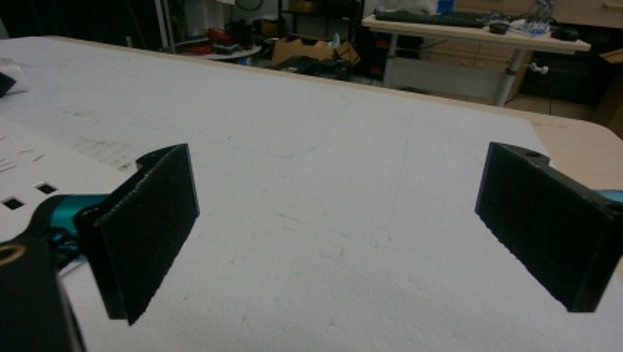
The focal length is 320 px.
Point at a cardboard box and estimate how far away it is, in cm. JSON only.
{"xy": [293, 46], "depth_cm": 241.3}
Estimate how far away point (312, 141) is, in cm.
28.1
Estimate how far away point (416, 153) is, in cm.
27.3
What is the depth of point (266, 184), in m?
0.224
